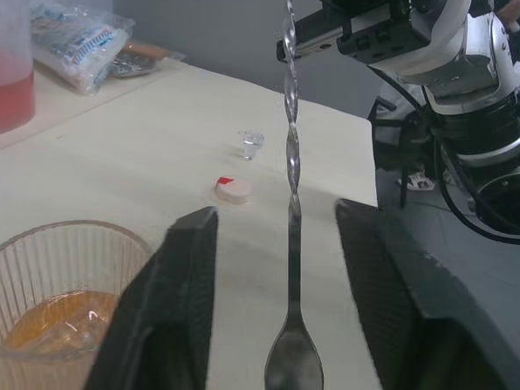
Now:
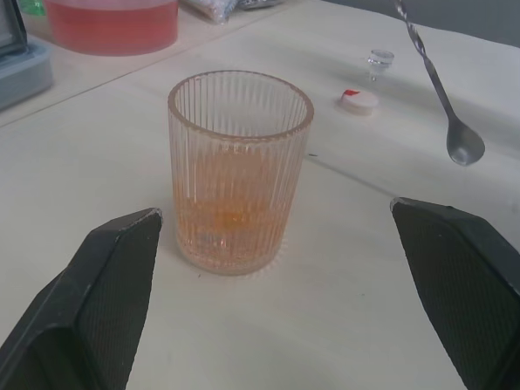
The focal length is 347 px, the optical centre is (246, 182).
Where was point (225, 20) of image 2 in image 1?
[95, 90]
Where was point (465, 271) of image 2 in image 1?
on the gripper
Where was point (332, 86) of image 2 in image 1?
[208, 172]
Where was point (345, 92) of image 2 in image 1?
[220, 180]
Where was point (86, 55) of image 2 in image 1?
out of view
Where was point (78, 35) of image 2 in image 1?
out of view
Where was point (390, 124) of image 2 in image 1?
[264, 212]
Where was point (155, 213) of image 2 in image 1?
on the gripper
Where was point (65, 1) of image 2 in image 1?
out of view
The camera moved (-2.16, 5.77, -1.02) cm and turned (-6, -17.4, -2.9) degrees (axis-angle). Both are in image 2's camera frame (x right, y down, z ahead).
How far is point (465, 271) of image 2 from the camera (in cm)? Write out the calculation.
In image 1: it moves with the camera, so can't triangulate
Estimated depth: about 6.9 cm
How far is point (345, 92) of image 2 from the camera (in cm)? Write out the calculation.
In image 1: (220, 180)
Lens distortion: small
With the camera's turn undone = (220, 180) rotated by (6, 17.4, 2.9) degrees = (328, 144)
Shift in y = 144 - 92 = 52 px
Pixels from centre = 144 - 182 = -38 px
Depth = (focal length * move down - pixels from centre * move ahead) / shift = (347 * 5.77 - (-38) * (-1.02)) / 52 = (2002.19 - 38.76) / 52 = 1963.43 / 52 = 37.8 cm
